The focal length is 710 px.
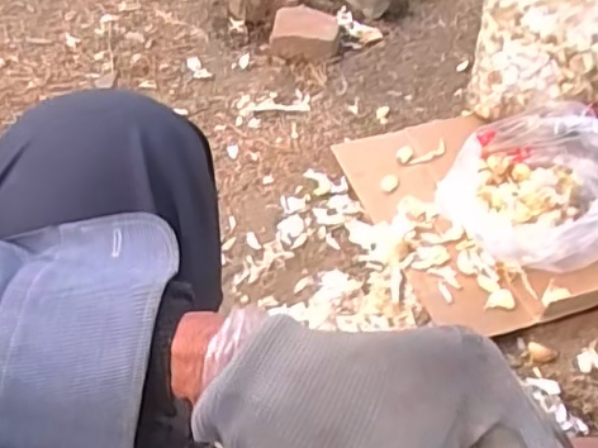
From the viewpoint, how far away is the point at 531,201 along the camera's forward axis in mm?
1014

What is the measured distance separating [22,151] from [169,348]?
154 mm

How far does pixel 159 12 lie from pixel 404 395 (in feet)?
3.994

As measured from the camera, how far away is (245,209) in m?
1.031

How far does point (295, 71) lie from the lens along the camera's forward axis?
1.265 meters

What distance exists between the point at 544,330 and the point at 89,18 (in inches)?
36.75

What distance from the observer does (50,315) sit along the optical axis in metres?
0.270

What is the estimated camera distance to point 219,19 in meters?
1.344

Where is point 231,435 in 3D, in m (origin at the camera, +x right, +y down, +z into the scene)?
(-0.025, 0.077, 0.260)

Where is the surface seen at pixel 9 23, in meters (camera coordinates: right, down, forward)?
(-0.523, -0.362, 1.277)

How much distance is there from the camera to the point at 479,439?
0.254m

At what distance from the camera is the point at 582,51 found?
3.513ft

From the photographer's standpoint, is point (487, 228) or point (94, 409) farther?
point (487, 228)

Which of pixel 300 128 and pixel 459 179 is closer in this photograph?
pixel 459 179

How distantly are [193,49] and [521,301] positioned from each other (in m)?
0.722

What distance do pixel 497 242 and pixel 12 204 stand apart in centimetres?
75.2

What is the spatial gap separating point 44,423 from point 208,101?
0.971 m

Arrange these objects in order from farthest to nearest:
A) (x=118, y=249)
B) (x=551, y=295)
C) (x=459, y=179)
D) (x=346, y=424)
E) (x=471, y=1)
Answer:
(x=471, y=1), (x=459, y=179), (x=551, y=295), (x=118, y=249), (x=346, y=424)

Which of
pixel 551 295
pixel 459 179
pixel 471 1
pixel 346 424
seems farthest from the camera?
pixel 471 1

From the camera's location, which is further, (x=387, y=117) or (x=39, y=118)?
(x=387, y=117)

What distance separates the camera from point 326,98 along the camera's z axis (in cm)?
120.6

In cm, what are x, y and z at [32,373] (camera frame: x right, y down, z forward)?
(-9.7, 5.5, 25.9)

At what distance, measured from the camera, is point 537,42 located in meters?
1.093
